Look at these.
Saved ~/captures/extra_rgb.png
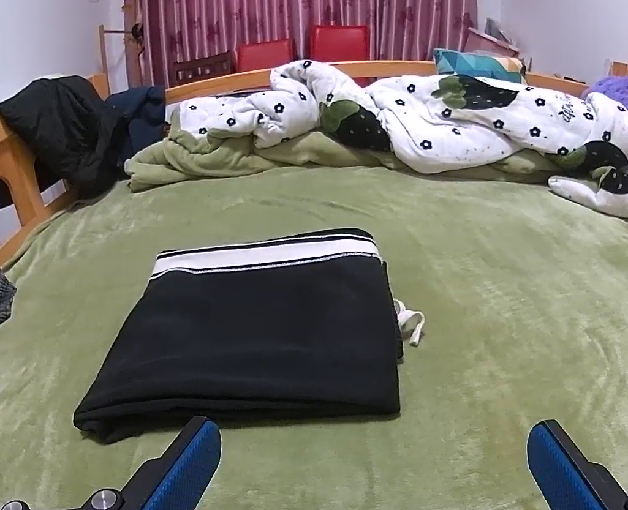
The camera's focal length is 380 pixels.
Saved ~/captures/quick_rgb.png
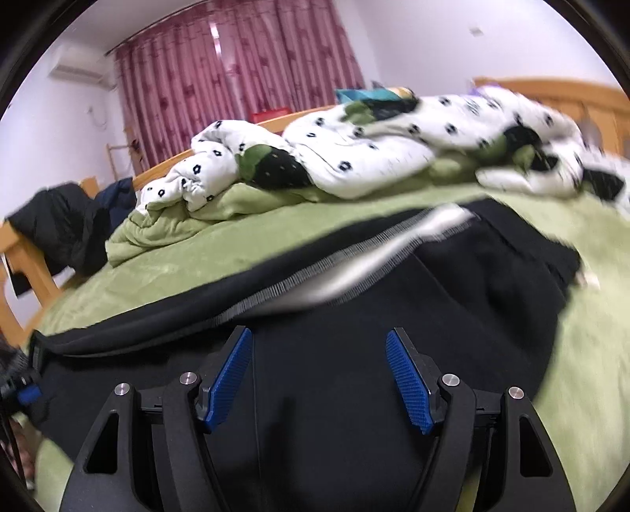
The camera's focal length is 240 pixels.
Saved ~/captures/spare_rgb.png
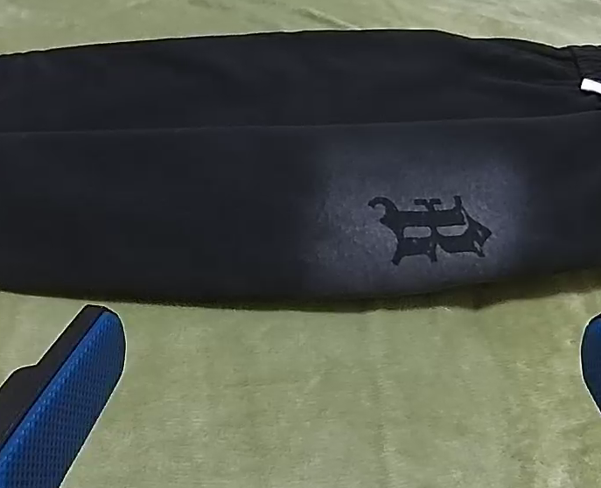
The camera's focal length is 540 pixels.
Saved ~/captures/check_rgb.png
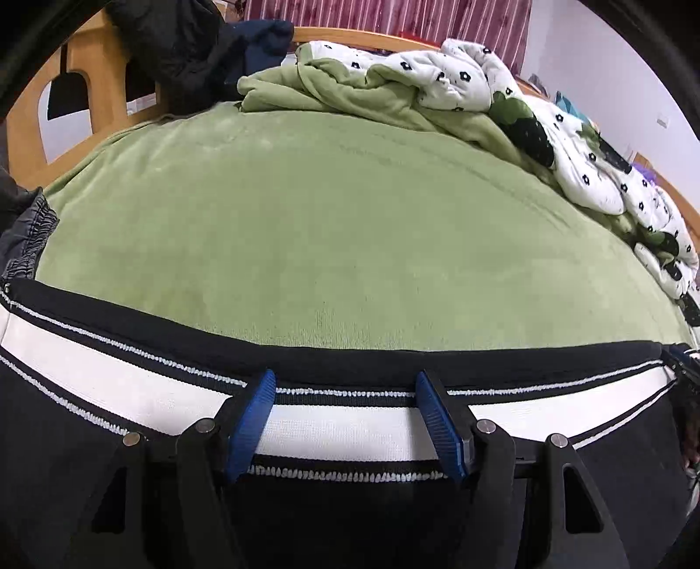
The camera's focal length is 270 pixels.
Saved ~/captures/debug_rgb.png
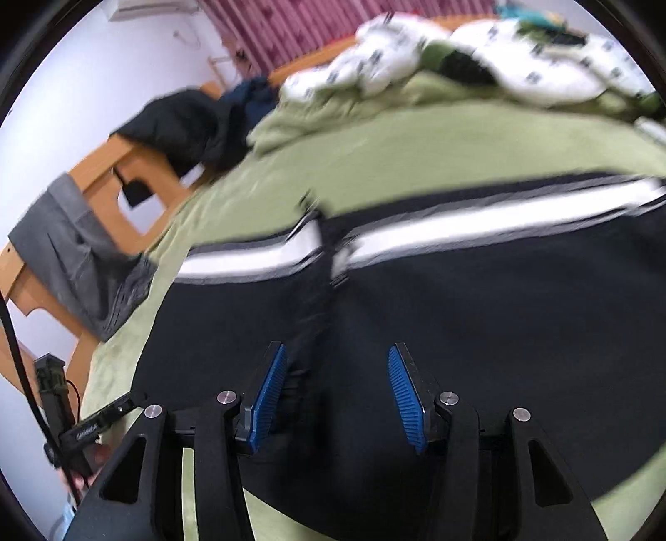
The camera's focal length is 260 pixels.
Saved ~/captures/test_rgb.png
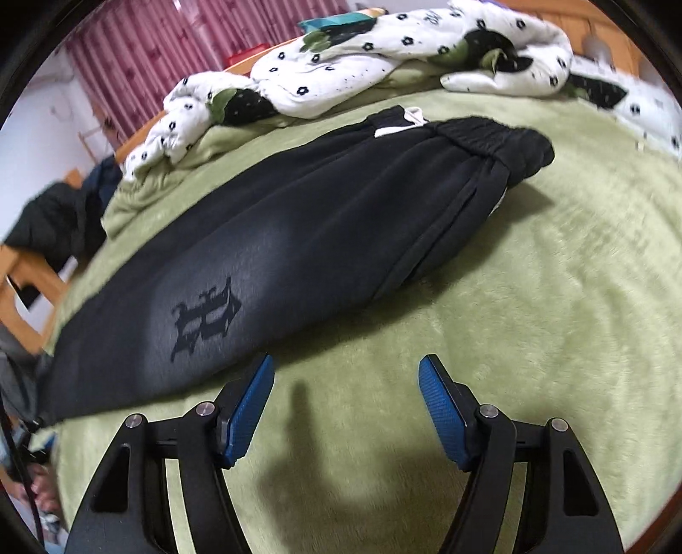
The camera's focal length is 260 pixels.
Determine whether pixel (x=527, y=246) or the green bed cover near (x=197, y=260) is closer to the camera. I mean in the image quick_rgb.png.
Pixel (x=527, y=246)

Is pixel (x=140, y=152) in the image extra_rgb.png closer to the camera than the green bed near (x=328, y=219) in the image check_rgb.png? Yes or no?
No

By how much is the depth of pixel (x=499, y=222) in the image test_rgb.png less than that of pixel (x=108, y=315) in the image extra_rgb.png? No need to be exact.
34 centimetres

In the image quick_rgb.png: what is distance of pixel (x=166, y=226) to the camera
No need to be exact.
57 centimetres

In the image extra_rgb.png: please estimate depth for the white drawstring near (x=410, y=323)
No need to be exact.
39 centimetres

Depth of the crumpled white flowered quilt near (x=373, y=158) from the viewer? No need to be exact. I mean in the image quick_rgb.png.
46 centimetres

